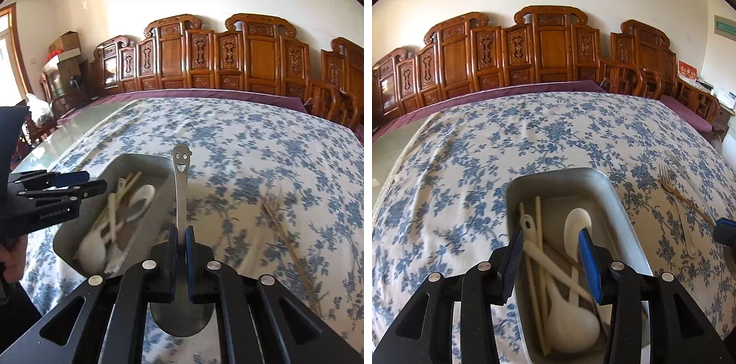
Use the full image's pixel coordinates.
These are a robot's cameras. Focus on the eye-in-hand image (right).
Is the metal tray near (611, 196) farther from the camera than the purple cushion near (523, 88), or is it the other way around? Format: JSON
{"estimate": "purple cushion"}
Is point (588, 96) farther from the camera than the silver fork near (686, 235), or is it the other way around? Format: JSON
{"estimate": "point (588, 96)"}
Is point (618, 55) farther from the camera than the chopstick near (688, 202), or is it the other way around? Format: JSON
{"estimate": "point (618, 55)"}
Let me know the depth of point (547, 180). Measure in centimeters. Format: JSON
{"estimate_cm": 21.7}
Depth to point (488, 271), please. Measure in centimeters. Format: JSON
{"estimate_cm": 7.1}
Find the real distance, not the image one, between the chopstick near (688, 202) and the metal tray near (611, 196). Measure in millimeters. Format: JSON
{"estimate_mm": 188}
